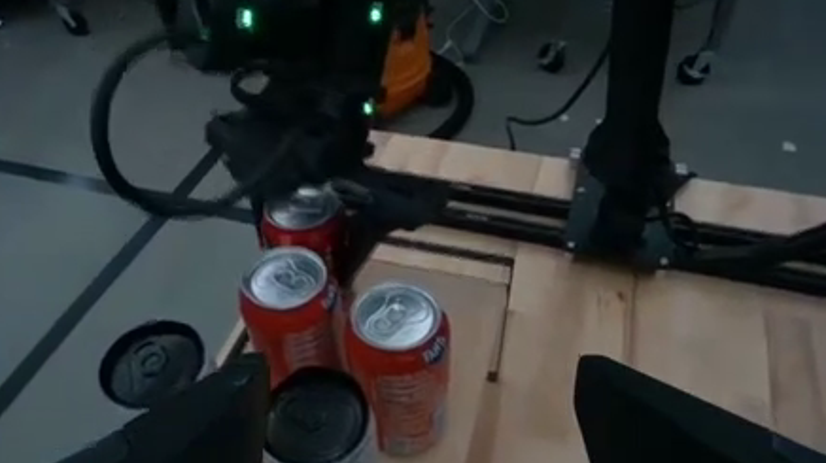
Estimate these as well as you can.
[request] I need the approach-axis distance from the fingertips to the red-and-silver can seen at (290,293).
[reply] Roughly 24.5 cm ahead of the tips.
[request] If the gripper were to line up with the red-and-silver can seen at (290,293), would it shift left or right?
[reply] Left, I think.
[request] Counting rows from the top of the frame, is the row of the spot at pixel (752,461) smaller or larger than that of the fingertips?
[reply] The row number is larger for the spot at pixel (752,461).
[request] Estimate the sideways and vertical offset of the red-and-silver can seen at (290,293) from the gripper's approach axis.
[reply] Shift 6.0 cm left and 7.8 cm down.
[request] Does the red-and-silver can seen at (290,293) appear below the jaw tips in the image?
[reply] No.
